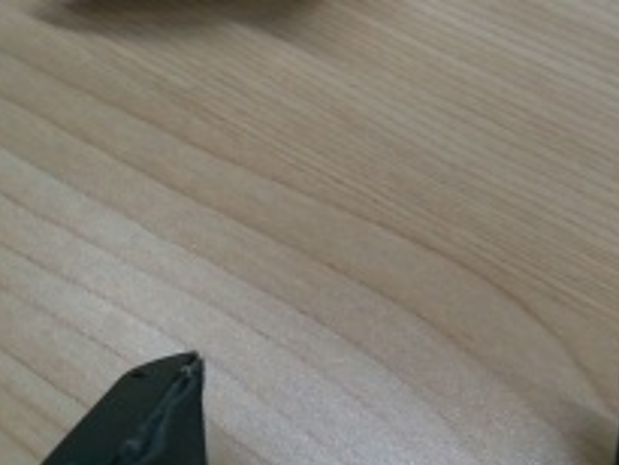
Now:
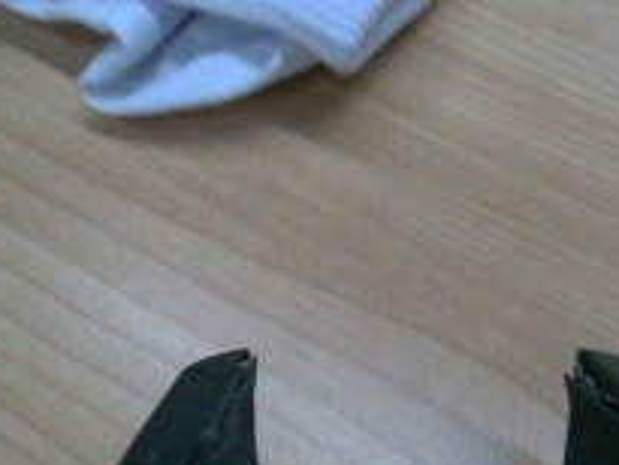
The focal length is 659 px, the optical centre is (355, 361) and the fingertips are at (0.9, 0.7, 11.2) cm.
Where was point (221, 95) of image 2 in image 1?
out of view
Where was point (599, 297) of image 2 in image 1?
[609, 215]
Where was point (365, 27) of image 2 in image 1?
out of view
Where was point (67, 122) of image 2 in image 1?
[12, 10]
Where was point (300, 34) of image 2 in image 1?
out of view
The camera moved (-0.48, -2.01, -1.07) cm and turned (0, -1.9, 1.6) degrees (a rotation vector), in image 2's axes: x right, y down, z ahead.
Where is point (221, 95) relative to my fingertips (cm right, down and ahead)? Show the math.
Match in image 1: out of view, so can't triangulate
Depth ~ 15.9 cm
Right of the camera = (x - centre x) * depth / focal length = (221 - 355) * 15.9 / 659 = -3.2 cm
Down from the camera = (y - centre y) * depth / focal length = (95 - 361) * 15.9 / 659 = -6.4 cm
Offset = (right, down, depth) - fingertips = (-3.2, -6.4, 15.9) - (0.9, 0.7, 11.2) = (-4.1, -7.1, 4.7) cm
If I closed now, would that point be between the fingertips? no
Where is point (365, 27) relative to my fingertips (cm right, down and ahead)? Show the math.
Match in image 1: out of view, so can't triangulate
Depth ~ 15.6 cm
Right of the camera = (x - centre x) * depth / focal length = (365 - 355) * 15.6 / 659 = 0.2 cm
Down from the camera = (y - centre y) * depth / focal length = (27 - 361) * 15.6 / 659 = -7.9 cm
Offset = (right, down, depth) - fingertips = (0.2, -7.9, 15.6) - (0.9, 0.7, 11.2) = (-0.7, -8.6, 4.4) cm
If I closed now, would that point be between the fingertips? no
